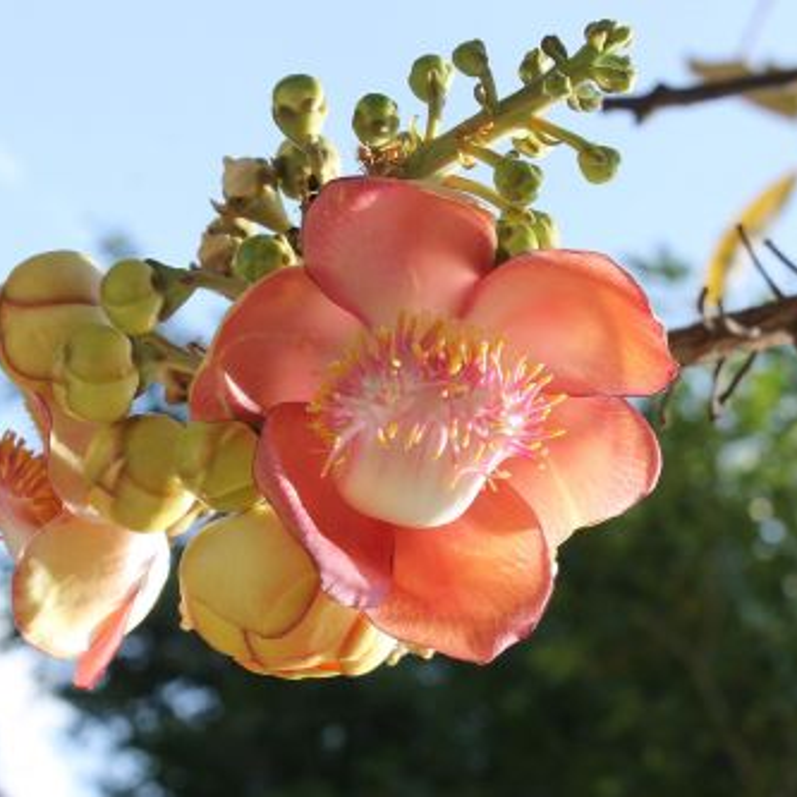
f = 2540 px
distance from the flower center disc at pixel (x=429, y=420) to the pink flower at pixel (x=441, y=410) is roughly 0.3 cm
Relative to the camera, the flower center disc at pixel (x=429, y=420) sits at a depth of 45.0 cm.
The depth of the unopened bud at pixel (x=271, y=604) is 43.5 cm.
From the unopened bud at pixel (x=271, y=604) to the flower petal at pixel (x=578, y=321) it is 7.5 cm.
